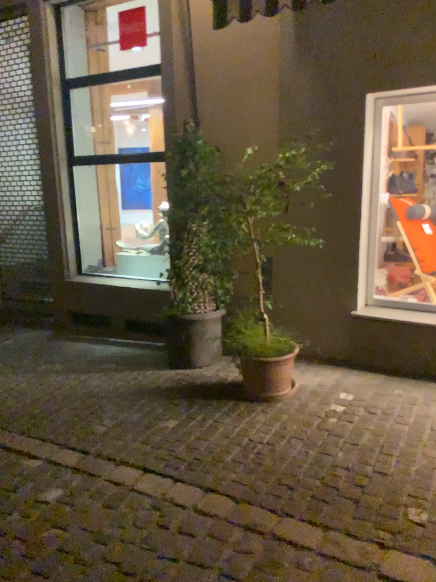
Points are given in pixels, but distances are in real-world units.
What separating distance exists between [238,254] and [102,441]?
1625 mm

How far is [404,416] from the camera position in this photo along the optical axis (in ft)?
10.5

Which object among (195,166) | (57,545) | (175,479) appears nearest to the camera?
(57,545)

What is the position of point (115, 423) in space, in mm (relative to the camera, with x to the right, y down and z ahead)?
(-720, 982, 3395)

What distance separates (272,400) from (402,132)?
8.81 ft

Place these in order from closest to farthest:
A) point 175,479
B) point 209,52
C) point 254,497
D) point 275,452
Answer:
1. point 254,497
2. point 175,479
3. point 275,452
4. point 209,52

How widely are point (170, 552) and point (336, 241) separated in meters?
2.80

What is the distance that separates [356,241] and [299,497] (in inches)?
90.9

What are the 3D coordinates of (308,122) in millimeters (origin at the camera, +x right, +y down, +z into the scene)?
(774, -1364, 4027)

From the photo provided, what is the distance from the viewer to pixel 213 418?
3.35 m

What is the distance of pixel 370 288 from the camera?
13.6 ft

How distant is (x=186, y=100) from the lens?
454 centimetres

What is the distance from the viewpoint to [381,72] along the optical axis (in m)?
3.66

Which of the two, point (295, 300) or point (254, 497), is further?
point (295, 300)

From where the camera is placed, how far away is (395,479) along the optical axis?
2.58 metres

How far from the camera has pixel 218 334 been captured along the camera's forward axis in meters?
4.12

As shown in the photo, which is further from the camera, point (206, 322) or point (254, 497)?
point (206, 322)

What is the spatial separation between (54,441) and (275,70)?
11.2ft

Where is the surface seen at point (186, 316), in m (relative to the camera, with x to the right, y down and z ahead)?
(-0.28, 0.28, 4.26)

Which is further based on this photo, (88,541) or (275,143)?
(275,143)

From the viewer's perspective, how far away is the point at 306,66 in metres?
3.94

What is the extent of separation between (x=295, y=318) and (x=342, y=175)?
1336 mm

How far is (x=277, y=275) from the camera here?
175 inches
